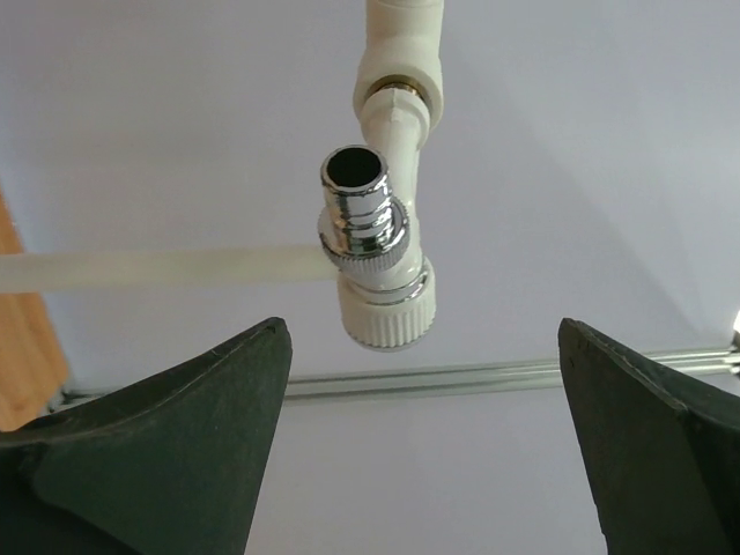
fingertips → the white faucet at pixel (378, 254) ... 3 centimeters
